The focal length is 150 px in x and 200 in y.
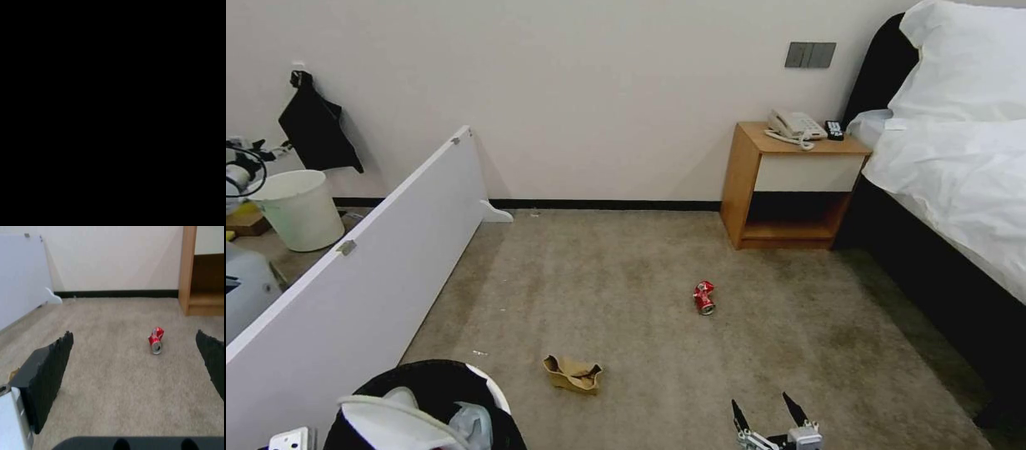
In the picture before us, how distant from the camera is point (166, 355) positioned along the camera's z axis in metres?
0.659

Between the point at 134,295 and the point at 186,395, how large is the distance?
90.8 centimetres

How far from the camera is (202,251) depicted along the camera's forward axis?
78.3cm

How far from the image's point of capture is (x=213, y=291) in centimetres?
100.7

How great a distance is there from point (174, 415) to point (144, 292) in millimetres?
946

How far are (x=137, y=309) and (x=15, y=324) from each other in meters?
0.840

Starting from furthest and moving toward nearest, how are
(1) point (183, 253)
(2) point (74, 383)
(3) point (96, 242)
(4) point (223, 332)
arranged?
(3) point (96, 242) → (1) point (183, 253) → (4) point (223, 332) → (2) point (74, 383)

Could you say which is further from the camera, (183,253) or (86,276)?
(86,276)

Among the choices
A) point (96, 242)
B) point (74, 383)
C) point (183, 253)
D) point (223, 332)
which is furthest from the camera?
point (96, 242)

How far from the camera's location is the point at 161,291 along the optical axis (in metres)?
1.221

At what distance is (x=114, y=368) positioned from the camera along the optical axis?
2.075ft

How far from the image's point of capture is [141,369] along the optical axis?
611 millimetres

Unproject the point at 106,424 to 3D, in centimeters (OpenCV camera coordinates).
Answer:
(-1.6, 19.0, 44.7)

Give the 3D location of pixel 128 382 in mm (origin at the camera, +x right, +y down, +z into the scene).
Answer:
(65, 124, 563)

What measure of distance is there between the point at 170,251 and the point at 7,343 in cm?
115.9

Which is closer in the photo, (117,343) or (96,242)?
(117,343)

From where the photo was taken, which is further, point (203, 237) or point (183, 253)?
point (183, 253)

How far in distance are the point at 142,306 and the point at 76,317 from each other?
48.3 cm

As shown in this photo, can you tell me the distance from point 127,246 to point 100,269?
0.876 feet

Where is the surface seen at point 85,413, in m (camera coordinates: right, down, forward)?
(-0.084, 0.179, 0.486)

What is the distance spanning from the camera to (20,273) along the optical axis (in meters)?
1.106

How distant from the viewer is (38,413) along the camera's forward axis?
0.271 feet

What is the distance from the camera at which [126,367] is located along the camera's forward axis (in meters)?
0.628
